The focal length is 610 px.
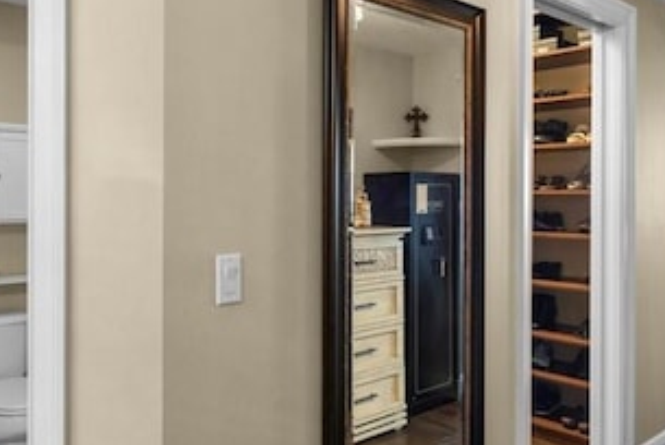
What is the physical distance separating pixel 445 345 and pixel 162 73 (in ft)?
4.53

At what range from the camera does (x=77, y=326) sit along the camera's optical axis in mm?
1324

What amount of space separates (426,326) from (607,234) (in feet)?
4.76

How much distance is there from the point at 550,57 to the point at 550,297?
4.65 ft

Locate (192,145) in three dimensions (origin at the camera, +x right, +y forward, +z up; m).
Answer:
(-0.33, 1.37, 0.18)

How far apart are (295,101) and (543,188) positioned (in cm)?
254

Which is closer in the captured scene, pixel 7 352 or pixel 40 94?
pixel 40 94

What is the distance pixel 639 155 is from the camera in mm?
3253

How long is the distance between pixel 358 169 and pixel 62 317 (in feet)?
3.06

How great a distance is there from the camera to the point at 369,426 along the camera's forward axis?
1907mm

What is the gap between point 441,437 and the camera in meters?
2.16

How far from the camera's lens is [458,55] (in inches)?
84.2

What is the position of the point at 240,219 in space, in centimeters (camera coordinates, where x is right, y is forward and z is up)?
(-23, 149, 1)

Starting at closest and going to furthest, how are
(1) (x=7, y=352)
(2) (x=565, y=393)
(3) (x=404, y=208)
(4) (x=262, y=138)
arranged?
(4) (x=262, y=138) → (3) (x=404, y=208) → (1) (x=7, y=352) → (2) (x=565, y=393)

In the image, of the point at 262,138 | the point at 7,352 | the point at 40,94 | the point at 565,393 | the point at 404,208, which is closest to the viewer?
the point at 40,94

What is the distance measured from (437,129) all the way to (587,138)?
1.85m

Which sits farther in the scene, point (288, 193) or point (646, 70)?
point (646, 70)

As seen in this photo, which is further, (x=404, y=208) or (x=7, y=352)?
(x=7, y=352)

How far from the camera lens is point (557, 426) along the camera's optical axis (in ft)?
12.0

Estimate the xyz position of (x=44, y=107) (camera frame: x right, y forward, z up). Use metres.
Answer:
(-0.65, 1.28, 0.26)

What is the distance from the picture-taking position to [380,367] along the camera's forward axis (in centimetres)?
197

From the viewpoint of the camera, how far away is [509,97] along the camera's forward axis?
93.4 inches

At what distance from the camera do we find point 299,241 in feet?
5.36
